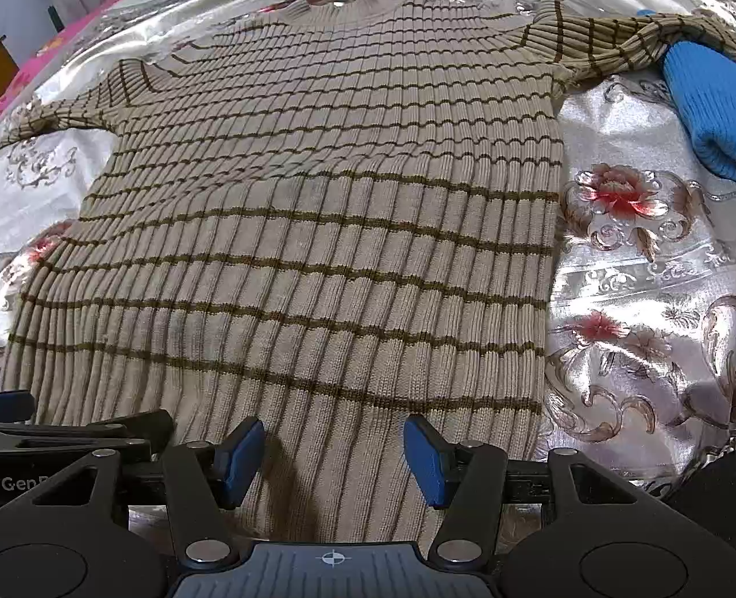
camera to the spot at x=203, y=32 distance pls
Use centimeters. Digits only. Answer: 47.5
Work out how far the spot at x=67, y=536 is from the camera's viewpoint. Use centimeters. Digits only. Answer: 4.7
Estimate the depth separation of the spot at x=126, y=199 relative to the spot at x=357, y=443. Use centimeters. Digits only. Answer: 12.4
